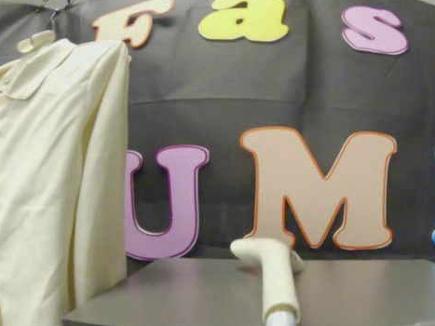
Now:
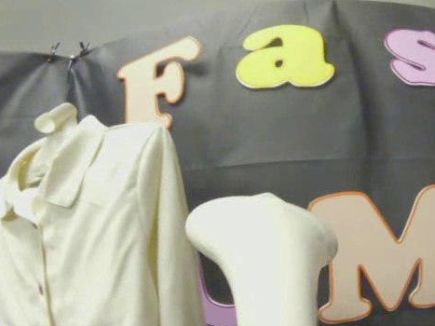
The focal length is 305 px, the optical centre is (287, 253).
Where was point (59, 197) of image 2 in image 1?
[20, 93]
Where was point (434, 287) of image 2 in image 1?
[359, 229]
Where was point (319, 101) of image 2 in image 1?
[268, 53]
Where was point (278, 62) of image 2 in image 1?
[239, 20]
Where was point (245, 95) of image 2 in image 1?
[202, 44]
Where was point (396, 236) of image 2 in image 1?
[323, 172]
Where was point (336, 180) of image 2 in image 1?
[272, 117]
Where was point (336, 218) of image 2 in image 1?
[266, 148]
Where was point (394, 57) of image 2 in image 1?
[347, 26]
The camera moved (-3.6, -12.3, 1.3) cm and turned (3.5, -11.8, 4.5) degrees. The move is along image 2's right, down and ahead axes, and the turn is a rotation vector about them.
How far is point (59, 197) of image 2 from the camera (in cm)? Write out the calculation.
Match in image 1: (20, 93)
Lens distortion: too large to triangulate
Depth by eye ≈ 29.2 cm
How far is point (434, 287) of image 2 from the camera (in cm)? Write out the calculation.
Match in image 1: (359, 229)
Lens distortion: too large to triangulate
Depth by eye ≈ 61.4 cm
